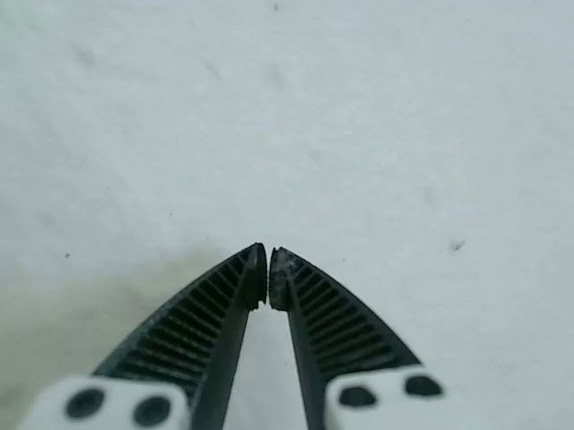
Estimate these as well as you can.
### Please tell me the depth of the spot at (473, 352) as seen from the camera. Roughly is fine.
Maybe 169 mm.

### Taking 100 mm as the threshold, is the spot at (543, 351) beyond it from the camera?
yes

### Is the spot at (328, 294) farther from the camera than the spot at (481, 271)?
no

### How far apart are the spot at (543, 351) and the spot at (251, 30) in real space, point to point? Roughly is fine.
~183 mm

